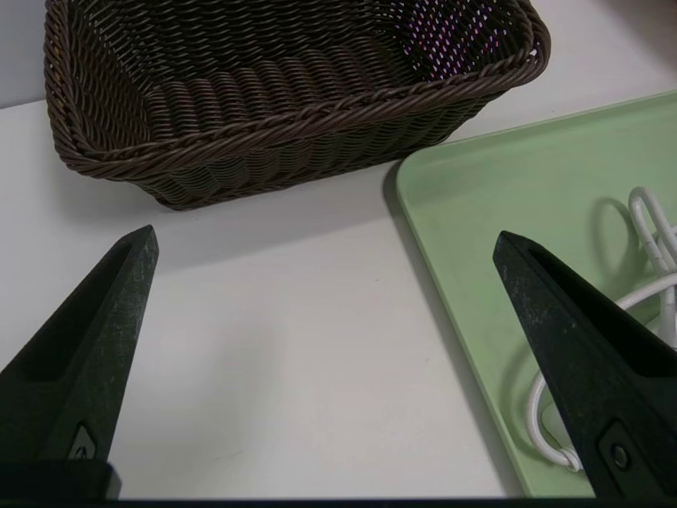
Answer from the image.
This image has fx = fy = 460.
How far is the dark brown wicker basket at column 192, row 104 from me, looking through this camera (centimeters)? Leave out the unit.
38.4
